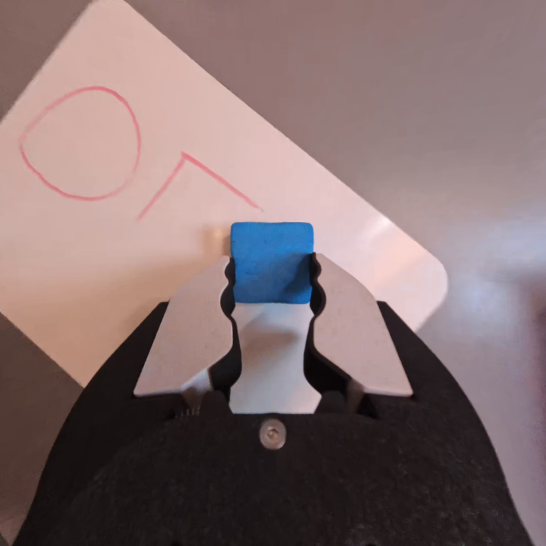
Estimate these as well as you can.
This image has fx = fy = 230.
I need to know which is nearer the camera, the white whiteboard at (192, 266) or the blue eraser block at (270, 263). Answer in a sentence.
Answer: Between the blue eraser block at (270, 263) and the white whiteboard at (192, 266), the nearer to the camera turns out to be the blue eraser block.
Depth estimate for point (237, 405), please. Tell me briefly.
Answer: From the lens, point (237, 405) is about 163 millimetres away.
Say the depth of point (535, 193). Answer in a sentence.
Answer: Seen from the camera, point (535, 193) lies at a depth of 149 millimetres.
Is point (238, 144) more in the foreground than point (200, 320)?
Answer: No
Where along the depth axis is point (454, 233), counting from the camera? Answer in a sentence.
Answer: Seen from the camera, point (454, 233) lies at a depth of 153 millimetres.
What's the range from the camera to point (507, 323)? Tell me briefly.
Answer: The picture puts point (507, 323) at a depth of 151 millimetres.
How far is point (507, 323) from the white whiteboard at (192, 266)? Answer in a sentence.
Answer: In the real scene, point (507, 323) and the white whiteboard at (192, 266) are separated by 216 millimetres, point to point.
